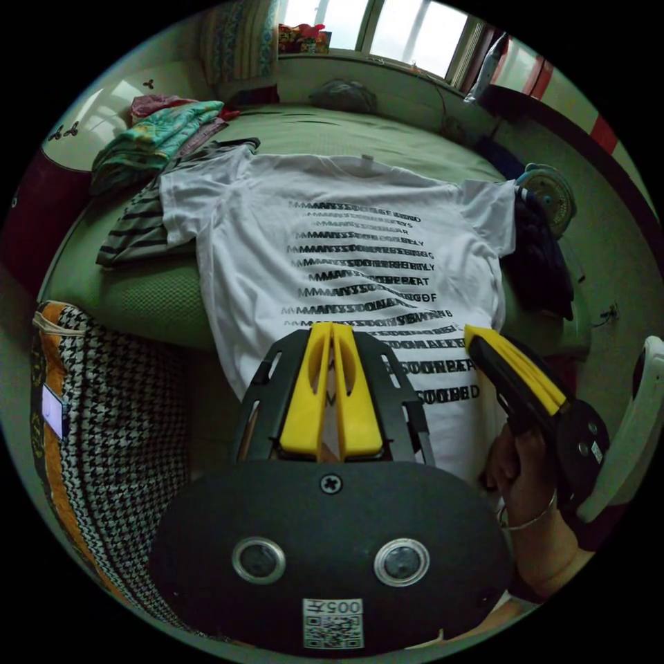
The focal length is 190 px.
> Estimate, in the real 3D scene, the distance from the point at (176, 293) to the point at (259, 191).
Around 25.6 centimeters.
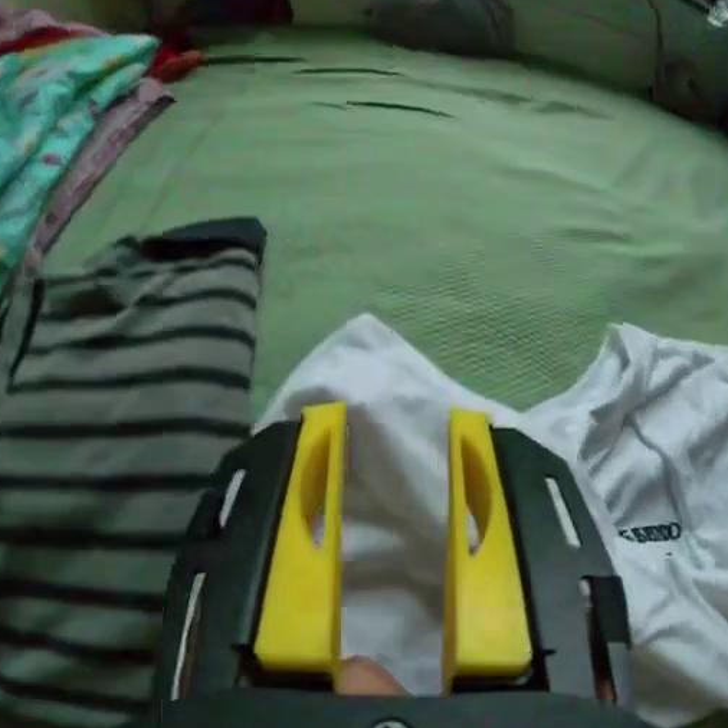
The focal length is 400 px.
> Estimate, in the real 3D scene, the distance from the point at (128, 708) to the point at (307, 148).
Around 68.9 centimeters.
